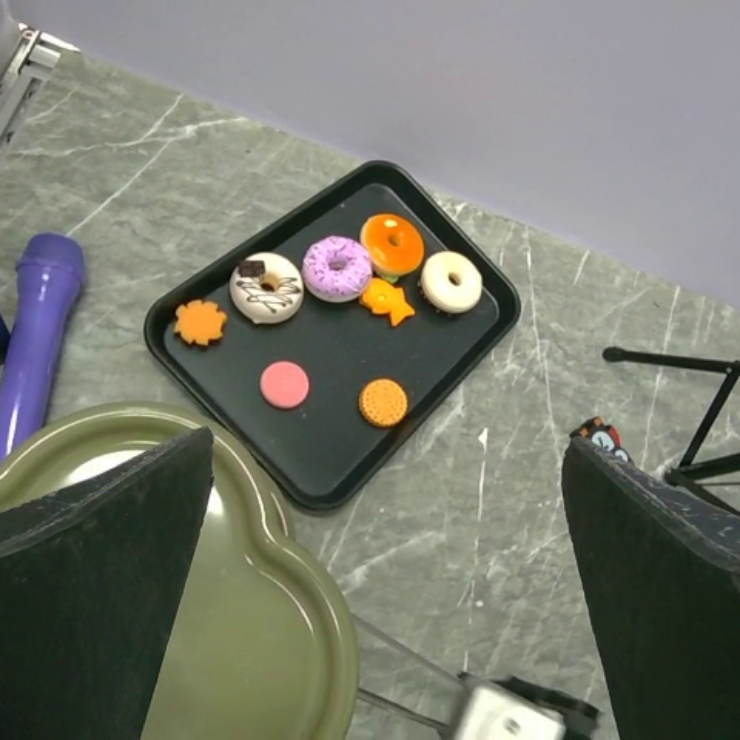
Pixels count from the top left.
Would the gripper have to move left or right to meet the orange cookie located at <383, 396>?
left

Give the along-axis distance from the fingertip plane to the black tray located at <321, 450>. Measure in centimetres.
21.8

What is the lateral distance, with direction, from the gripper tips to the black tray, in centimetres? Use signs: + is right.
-7.8

